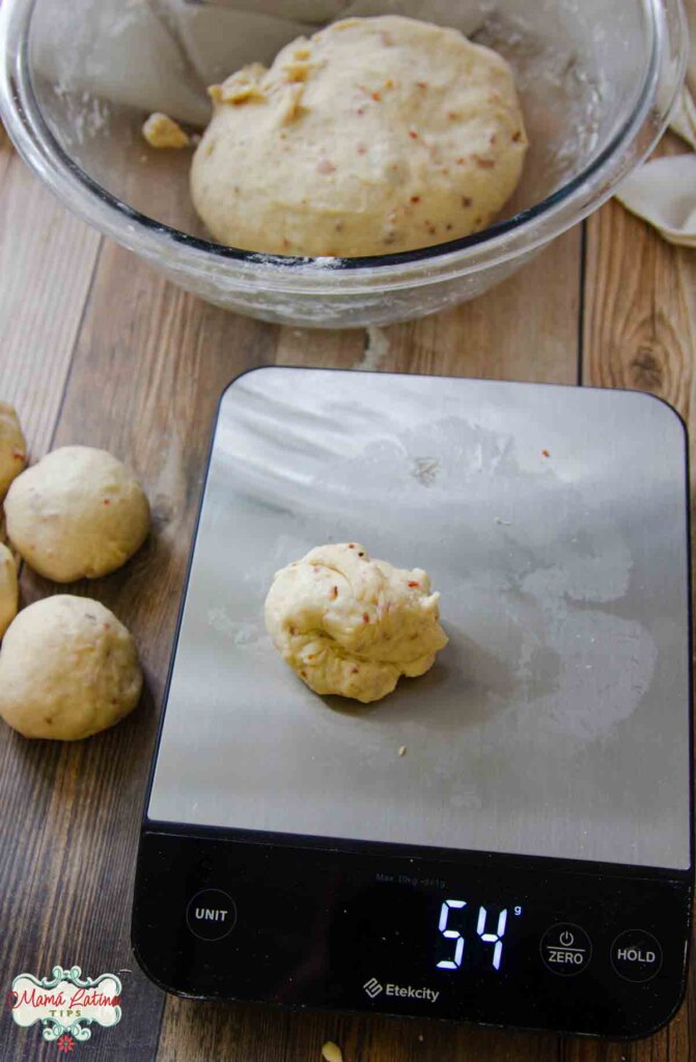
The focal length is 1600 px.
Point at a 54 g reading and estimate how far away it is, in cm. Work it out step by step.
Position in the image: (483, 931)
Edge pixels: (442, 935), (521, 914)
Size in the image = √((521 - 442)² + (935 - 914)²) = 82 px
True size ≈ 2.6 cm
Distance from the camera = focal length × true size / size in the image = 1600 × 2.6 / 82 = 50.7 cm
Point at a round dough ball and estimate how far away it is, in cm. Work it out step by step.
Position in the image: (360, 143)
Edge pixels: (191, 178), (520, 112)
Size in the image = √((520 - 191)² + (178 - 112)²) = 336 px
True size ≈ 13.5 cm
Distance from the camera = focal length × true size / size in the image = 1600 × 13.5 / 336 = 64.3 cm
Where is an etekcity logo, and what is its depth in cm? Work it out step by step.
Position in the image: (399, 990)
Edge pixels: (362, 985), (439, 996)
Size in the image = √((439 - 362)² + (996 - 985)²) = 78 px
True size ≈ 2.5 cm
Distance from the camera = focal length × true size / size in the image = 1600 × 2.5 / 78 = 51.3 cm
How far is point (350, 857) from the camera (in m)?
0.52
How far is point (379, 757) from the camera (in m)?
0.53
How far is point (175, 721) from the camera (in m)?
0.54
